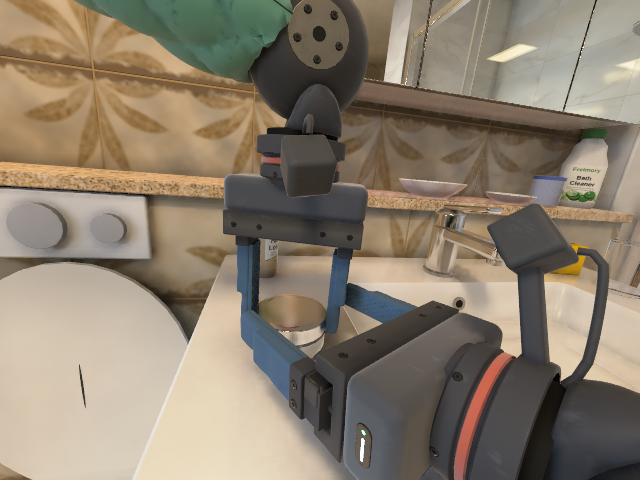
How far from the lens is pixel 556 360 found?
417 mm

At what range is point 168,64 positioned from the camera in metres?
0.534

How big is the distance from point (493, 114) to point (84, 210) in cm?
85.2

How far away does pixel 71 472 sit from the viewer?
0.499 m

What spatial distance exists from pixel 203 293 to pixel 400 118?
59.2 cm

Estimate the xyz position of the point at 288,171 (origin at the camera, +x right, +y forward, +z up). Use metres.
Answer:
(-0.015, 0.126, 0.032)

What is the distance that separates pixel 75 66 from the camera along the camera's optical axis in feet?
1.666

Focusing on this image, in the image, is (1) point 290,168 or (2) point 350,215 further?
(2) point 350,215

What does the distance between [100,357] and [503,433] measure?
1.921 ft

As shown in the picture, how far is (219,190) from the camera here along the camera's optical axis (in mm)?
446

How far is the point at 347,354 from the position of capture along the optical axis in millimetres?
130

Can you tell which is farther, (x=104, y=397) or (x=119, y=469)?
(x=119, y=469)

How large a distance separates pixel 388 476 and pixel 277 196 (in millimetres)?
168

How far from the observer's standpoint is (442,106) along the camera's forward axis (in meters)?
0.610

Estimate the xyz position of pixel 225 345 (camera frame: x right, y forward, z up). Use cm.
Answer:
(-8.9, 25.2, -9.9)

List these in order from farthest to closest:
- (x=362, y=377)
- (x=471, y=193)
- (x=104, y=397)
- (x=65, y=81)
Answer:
1. (x=471, y=193)
2. (x=65, y=81)
3. (x=104, y=397)
4. (x=362, y=377)

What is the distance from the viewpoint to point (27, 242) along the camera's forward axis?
409mm

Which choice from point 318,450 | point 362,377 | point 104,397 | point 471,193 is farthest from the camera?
point 471,193

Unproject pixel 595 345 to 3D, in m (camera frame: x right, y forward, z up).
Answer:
(0.104, 0.101, -0.040)

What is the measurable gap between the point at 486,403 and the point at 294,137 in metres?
0.141

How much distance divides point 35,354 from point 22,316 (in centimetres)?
6.9

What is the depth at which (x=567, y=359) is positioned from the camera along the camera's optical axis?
42.1 cm

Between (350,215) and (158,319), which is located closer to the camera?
(350,215)
